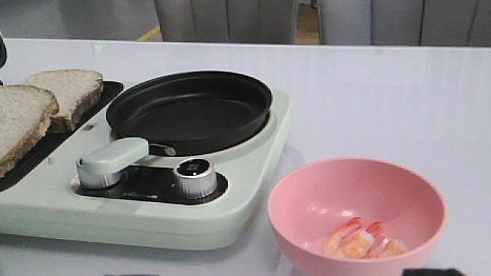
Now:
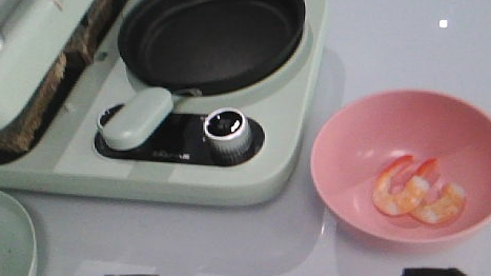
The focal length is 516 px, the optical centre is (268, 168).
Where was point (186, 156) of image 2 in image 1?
[154, 196]
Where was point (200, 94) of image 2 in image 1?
[173, 153]
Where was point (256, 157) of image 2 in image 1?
[218, 199]
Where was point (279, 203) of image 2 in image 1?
[236, 257]
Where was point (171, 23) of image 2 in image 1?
[155, 109]
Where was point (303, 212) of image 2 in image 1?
[258, 264]
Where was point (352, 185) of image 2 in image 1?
[306, 239]
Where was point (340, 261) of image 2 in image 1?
out of view
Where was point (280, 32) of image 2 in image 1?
[249, 119]
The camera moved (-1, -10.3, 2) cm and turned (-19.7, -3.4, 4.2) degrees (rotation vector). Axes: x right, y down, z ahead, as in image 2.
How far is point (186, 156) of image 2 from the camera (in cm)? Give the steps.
Match in image 1: (154, 196)
Lens distortion: small
Without the rotation = (154, 196) rotated by (19.7, 3.4, -4.2) degrees = (178, 23)
Disparity in y = 23 - 156 = -133 px
Pixels from centre = 23 - 168 = -145 px
Depth = (focal length * move down - pixels from centre * move ahead) / disparity = (516 * (-10.3) - (-145) * 2) / (-133) = (-5314.8 - (-290)) / (-133) = -5024.8 / (-133) = 37.8 cm
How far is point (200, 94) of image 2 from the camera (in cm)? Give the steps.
Match in image 1: (173, 153)
Lens distortion: small
Without the rotation = (173, 153) rotated by (19.7, 3.4, -4.2) degrees = (191, -26)
Disparity in y = -26 - 94 = -120 px
Pixels from centre = -26 - 168 = -194 px
Depth = (focal length * move down - pixels from centre * move ahead) / disparity = (516 * (-10.3) - (-194) * 2) / (-120) = (-5314.8 - (-388)) / (-120) = -4926.8 / (-120) = 41.1 cm
